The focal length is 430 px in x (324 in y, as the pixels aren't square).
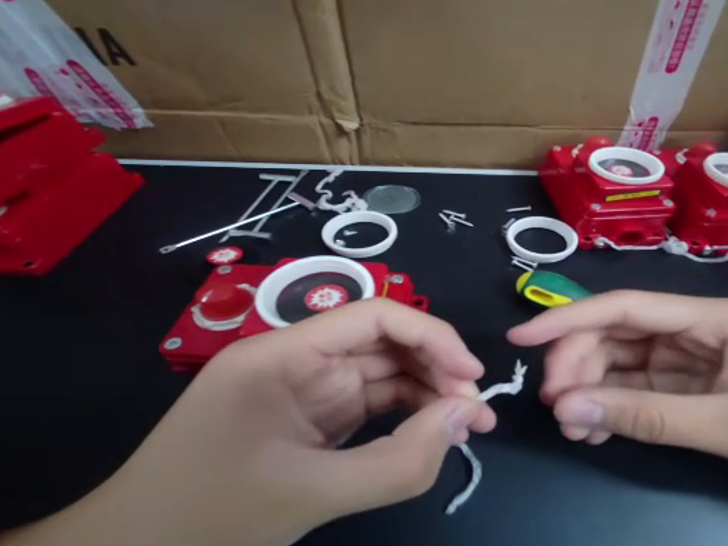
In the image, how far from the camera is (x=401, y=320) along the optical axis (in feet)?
0.517

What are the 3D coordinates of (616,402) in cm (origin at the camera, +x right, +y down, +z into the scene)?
(8.8, 6.1, 14.4)

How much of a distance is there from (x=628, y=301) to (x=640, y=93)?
0.268 m

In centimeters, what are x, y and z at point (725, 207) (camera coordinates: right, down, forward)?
(25.2, -5.8, 24.9)

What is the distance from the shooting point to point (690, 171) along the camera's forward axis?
267mm

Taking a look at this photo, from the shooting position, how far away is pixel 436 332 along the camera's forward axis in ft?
0.504

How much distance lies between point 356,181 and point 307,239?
0.302ft

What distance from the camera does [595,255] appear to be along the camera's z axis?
0.980 feet

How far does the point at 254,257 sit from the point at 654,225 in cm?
29.2

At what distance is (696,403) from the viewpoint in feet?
0.439

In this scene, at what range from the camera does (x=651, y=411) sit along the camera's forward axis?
138 mm

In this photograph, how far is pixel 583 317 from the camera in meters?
0.160

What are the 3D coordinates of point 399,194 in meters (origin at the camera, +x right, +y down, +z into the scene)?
(0.029, -0.086, 0.353)

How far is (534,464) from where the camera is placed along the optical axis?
233 millimetres

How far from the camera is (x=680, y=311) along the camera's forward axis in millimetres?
145
